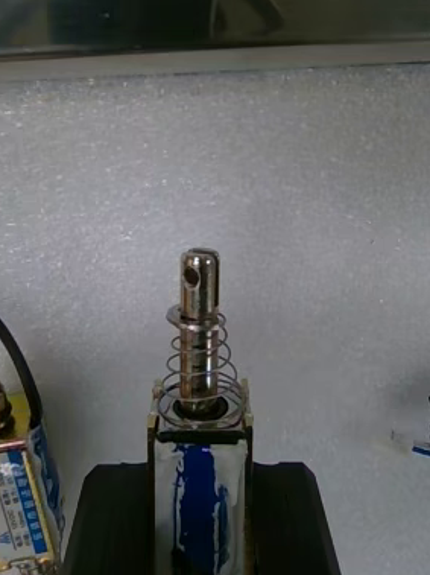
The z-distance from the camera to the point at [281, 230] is 11.6 cm.
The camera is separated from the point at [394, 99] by 10.7 cm.
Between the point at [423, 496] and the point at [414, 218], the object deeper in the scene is the point at [423, 496].
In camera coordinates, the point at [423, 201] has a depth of 11.7 cm.
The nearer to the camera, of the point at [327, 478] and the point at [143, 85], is the point at [143, 85].
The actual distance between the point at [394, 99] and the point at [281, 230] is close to 3.2 cm.
